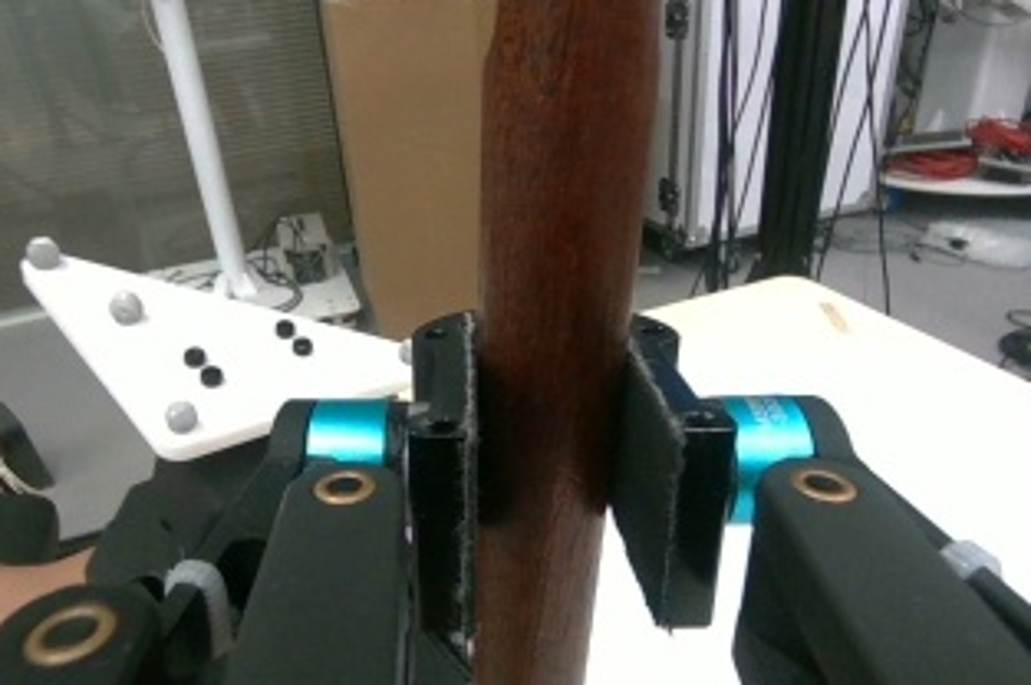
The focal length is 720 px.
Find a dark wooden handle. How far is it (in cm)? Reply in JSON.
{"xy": [574, 57], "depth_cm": 7.3}
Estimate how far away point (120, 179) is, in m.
2.253
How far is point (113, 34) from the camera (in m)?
2.087
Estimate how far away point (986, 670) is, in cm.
4.7
